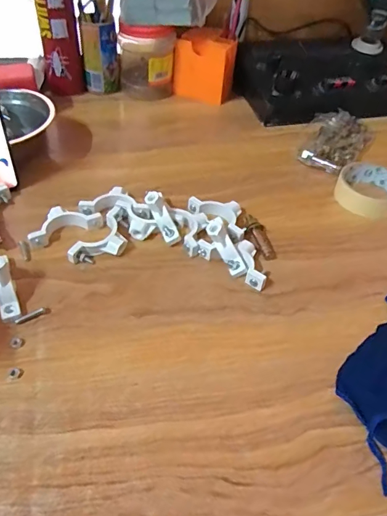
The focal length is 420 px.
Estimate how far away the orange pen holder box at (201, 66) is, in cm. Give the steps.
Edge pixels: (205, 27), (205, 104)
Actual size ≈ 13.8 cm
Size in the image = 104 - 27 = 77 px
Depth = focal length × actual size / size in the image = 420 × 13.8 / 77 = 75.3 cm
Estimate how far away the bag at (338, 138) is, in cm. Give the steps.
Edge pixels: (348, 113), (319, 170)
Actual size ≈ 9.8 cm
Size in the image = √((348 - 319)² + (170 - 113)²) = 64 px
Depth = focal length × actual size / size in the image = 420 × 9.8 / 64 = 64.3 cm
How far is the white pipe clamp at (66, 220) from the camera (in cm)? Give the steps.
Edge pixels: (26, 240), (100, 214)
Actual size ≈ 9.6 cm
Size in the image = √((100 - 26)² + (240 - 214)²) = 78 px
Depth = focal length × actual size / size in the image = 420 × 9.6 / 78 = 51.7 cm
